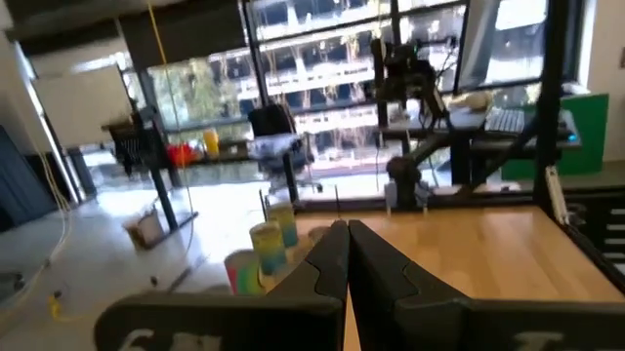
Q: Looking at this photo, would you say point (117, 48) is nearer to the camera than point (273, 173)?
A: no
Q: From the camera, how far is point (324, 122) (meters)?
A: about 3.79 m
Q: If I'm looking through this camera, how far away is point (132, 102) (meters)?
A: about 3.97 m
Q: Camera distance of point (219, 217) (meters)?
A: about 3.46 m
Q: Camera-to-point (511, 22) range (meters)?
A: about 3.15 m
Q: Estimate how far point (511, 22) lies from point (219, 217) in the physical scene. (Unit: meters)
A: about 3.65 m
